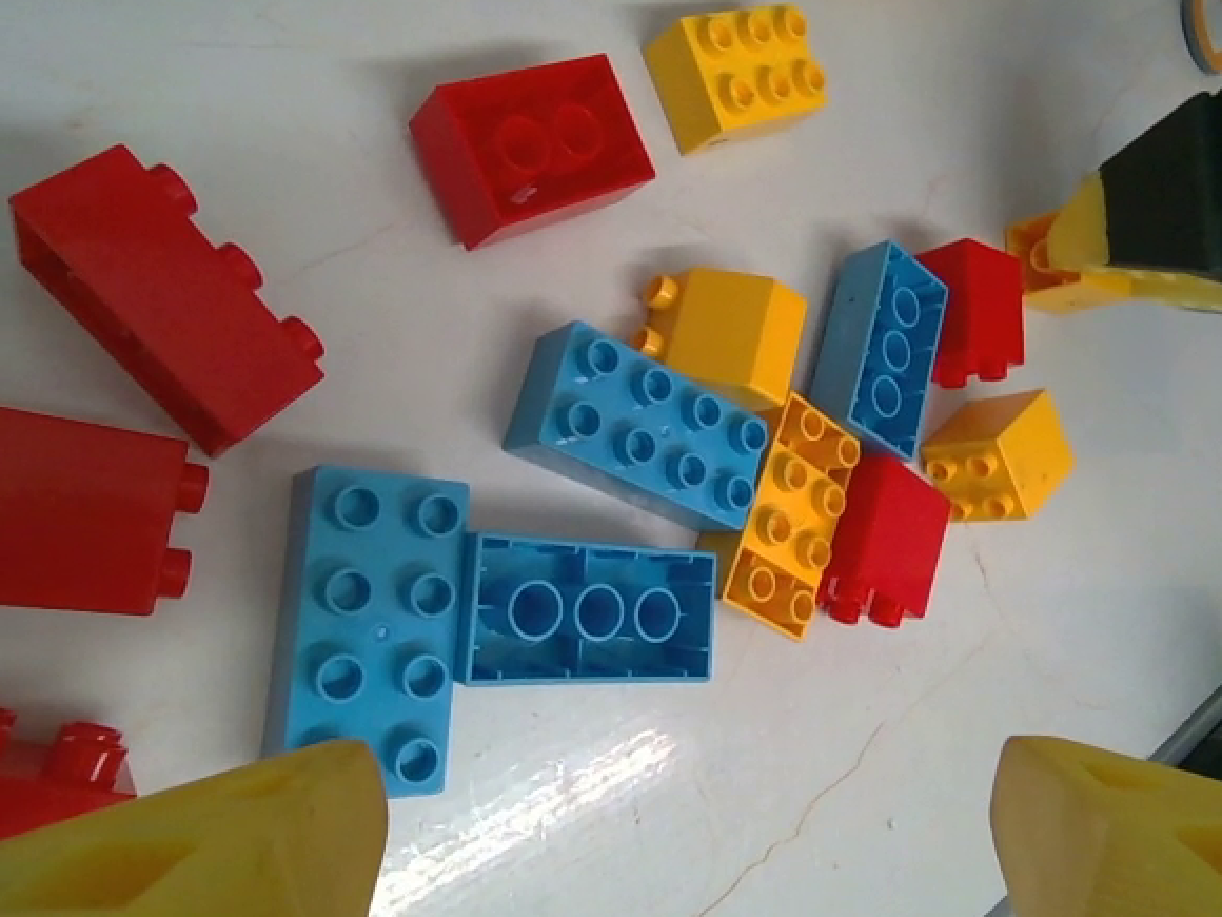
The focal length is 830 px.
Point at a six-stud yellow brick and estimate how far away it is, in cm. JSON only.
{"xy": [736, 72], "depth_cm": 23.1}
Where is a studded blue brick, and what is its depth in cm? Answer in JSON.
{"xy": [369, 610], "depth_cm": 16.0}
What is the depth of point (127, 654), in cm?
15.3
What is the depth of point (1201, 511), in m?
0.432
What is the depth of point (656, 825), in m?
0.217
